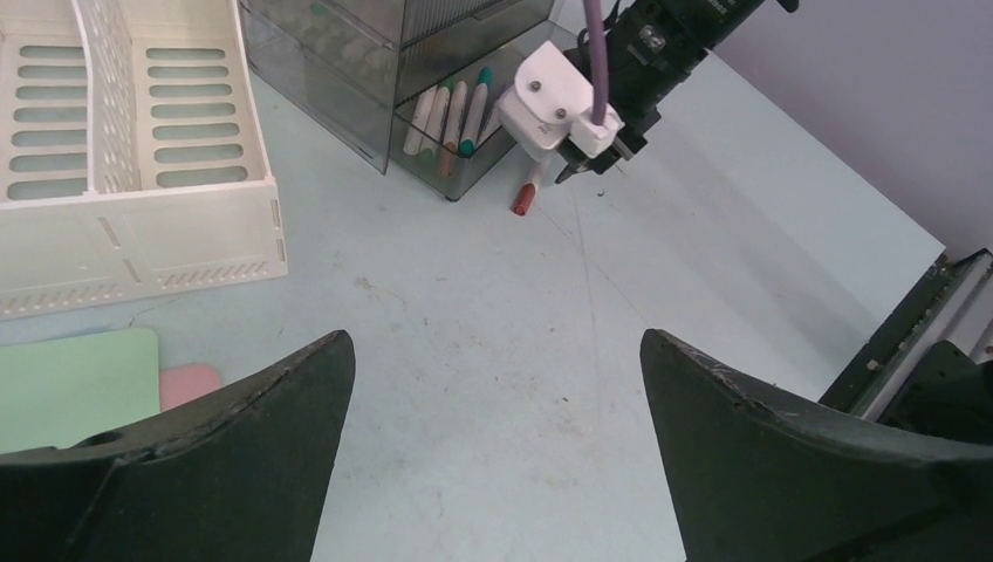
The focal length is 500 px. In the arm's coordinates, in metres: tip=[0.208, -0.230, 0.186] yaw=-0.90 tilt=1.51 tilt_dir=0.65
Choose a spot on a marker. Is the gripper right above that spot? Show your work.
Marker: at (470, 131)
Spot straight below the gripper: (414, 487)
Gap right in the image ≈ 0.019 m
Gap up in the image ≈ 0.295 m
Image right, in the arm's axes = (cos(yaw), sin(yaw)) = (cos(-0.90), sin(-0.90)) = (0.622, -0.783)
Image up, in the arm's axes = (-sin(yaw), cos(yaw)) = (0.783, 0.622)
Move = gap right × image right + gap up × image up = 0.019 × (0.622, -0.783) + 0.295 × (0.783, 0.622) = (0.243, 0.169) m
Target = tip + move = (0.208, -0.230) + (0.243, 0.169) = (0.451, -0.061) m
Distance to move = √(0.243² + 0.169²) = 0.296 m
Lined up (within 0.02 m)? 0.296 ≥ 0.02, so no
